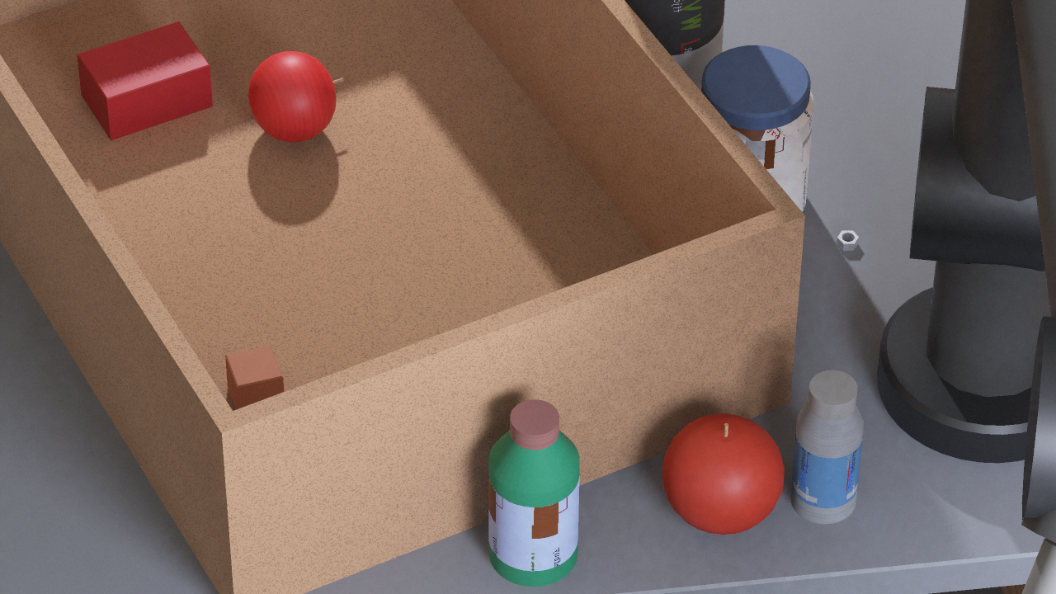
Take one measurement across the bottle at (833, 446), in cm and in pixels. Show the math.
Physical size: about 4.1 cm
Endpoints: (794, 444), (860, 449)
Apparent size = sqrt((860 - 794)^2 + (449 - 444)^2) = 66 px
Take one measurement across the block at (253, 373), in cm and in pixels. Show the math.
Physical size: about 3.5 cm
Endpoints: (228, 383), (278, 365)
Apparent size = sqrt((278 - 228)^2 + (383 - 365)^2) = 53 px
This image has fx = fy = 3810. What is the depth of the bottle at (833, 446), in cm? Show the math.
Depth = focal length * physical size / apparent size = 3810 * 4.1 / 66 = 236.7 cm
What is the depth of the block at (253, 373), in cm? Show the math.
Depth = focal length * physical size / apparent size = 3810 * 3.5 / 53 = 251.6 cm
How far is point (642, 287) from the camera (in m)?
2.344
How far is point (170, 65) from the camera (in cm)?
266.3
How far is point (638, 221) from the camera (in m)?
2.592
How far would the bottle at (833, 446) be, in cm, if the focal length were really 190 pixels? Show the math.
Depth = focal length * physical size / apparent size = 190 * 4.1 / 66 = 11.8 cm
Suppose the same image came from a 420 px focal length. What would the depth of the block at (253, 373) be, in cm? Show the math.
Depth = focal length * physical size / apparent size = 420 * 3.5 / 53 = 27.7 cm
